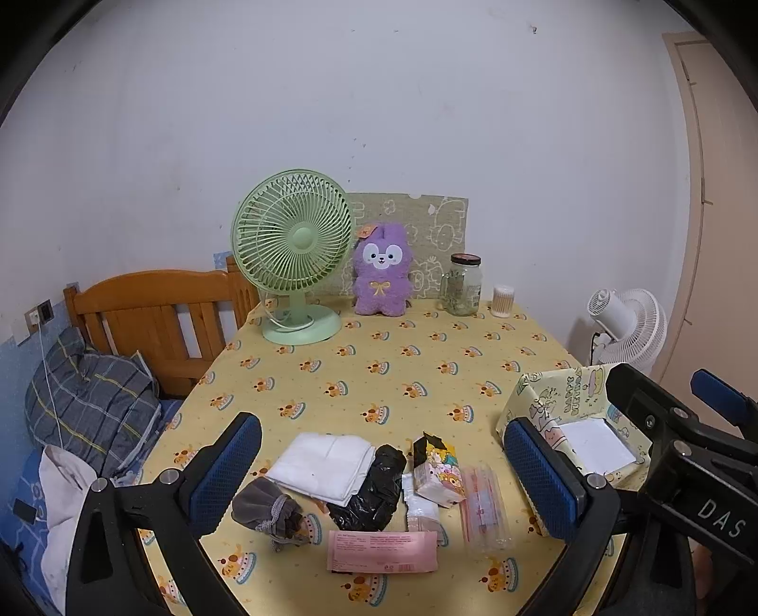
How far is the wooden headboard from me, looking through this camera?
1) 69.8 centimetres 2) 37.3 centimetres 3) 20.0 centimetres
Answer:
1)
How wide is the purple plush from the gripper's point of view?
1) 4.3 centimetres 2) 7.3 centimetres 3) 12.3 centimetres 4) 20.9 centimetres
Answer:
3)
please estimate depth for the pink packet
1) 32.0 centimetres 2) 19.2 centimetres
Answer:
2)
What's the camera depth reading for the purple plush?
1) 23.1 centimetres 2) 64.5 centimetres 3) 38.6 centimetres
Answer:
2)
